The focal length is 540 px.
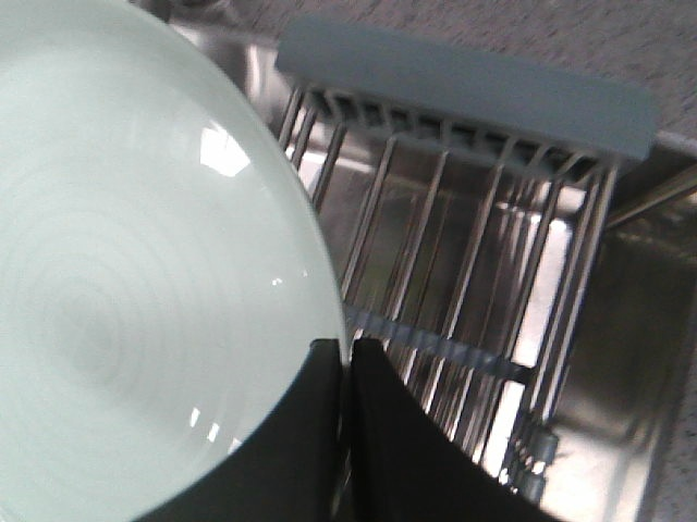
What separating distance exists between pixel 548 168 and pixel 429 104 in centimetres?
8.0

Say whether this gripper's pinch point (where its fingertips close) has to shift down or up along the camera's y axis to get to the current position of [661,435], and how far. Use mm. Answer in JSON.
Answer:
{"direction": "down", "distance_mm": 55}

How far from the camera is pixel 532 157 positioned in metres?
0.30

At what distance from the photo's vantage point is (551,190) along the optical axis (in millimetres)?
316

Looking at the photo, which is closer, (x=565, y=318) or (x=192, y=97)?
(x=192, y=97)

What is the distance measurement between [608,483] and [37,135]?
28.2cm

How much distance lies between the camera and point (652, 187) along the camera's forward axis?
0.28 m

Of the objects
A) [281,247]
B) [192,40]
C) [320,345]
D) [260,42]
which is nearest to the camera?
[320,345]

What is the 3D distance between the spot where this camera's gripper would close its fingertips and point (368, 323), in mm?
226

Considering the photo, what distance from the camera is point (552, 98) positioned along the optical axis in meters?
0.27

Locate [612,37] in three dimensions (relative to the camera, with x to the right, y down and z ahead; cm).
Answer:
(13.4, -10.4, 27.1)

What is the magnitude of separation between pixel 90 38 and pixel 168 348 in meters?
0.09

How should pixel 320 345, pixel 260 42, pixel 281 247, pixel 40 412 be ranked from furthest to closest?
pixel 260 42, pixel 40 412, pixel 281 247, pixel 320 345

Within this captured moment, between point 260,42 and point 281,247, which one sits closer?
point 281,247

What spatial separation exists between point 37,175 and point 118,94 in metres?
0.04

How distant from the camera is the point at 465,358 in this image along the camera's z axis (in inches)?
13.02

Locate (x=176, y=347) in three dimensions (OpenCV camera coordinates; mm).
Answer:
(-46, 28, 150)

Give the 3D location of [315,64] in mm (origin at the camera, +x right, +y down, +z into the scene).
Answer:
(-16, -98, 292)

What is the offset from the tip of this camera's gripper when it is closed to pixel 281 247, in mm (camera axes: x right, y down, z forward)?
(-16, -30, 16)

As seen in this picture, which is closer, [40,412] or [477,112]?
[40,412]

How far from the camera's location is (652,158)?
269 millimetres

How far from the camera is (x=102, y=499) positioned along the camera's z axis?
0.16 m

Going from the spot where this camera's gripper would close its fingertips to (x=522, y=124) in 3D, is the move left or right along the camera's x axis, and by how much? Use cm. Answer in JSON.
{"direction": "right", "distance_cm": 8.8}

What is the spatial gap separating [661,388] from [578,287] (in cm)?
6.0

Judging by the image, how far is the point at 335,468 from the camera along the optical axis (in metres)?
0.09

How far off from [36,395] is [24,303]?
0.03m

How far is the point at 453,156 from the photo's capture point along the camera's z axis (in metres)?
0.34
